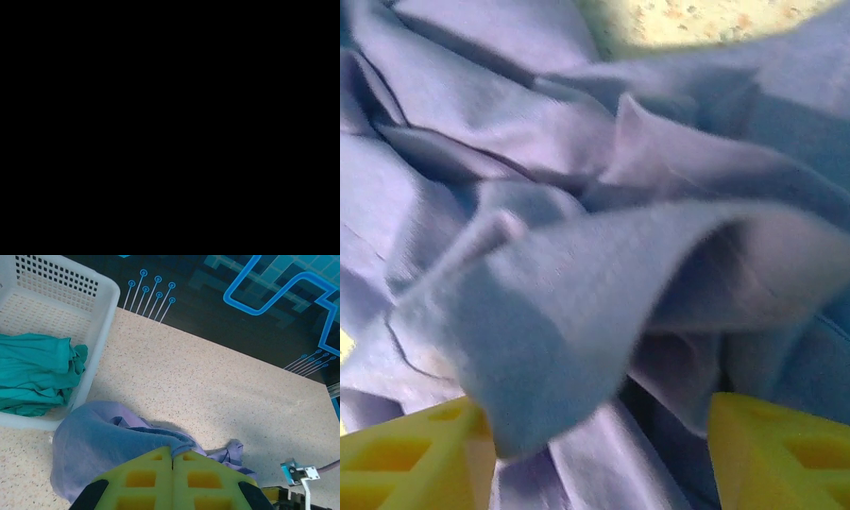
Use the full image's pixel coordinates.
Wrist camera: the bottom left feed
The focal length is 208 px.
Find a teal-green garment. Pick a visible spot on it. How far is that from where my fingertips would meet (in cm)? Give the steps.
Where the fingertips would meet: at (172, 458), depth: about 9.3 cm
Teal-green garment: at (37, 372), depth: about 33.5 cm
Ahead = object depth - fingertip depth = 33.5 - 9.3 = 24.2 cm
Right of the fingertips: about -21.8 cm
Down from the fingertips: about -5.0 cm
Distance = sqrt(ahead^2 + right^2 + down^2) = sqrt(24.2^2 + (-21.8)^2 + (-5.0)^2) = 33.0 cm
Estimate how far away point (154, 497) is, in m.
0.057
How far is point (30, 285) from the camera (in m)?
0.454
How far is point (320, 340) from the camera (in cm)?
63.5
